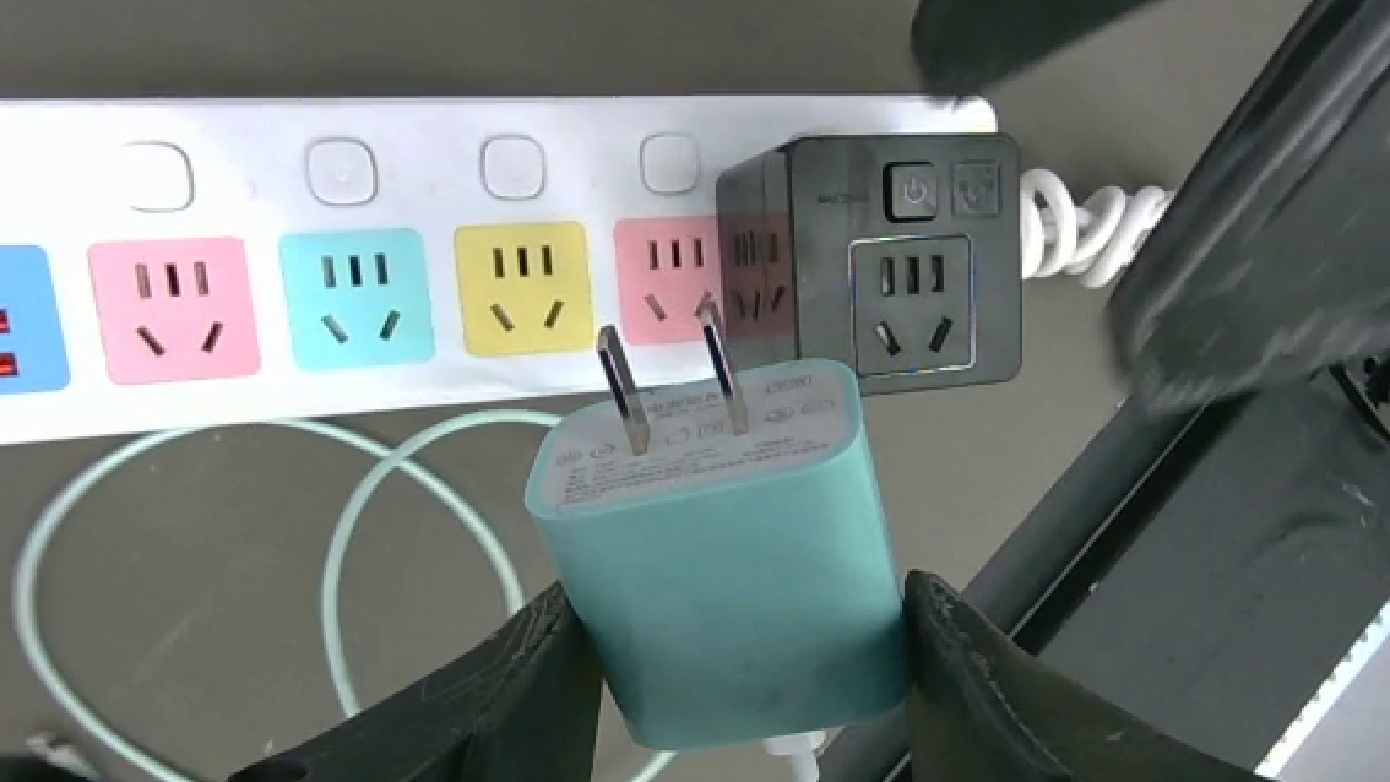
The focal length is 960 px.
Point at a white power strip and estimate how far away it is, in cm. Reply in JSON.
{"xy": [158, 204], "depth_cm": 22.5}
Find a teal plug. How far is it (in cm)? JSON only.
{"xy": [709, 511], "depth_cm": 10.8}
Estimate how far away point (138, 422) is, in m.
0.232
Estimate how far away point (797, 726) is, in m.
0.127
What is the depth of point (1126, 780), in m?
0.070
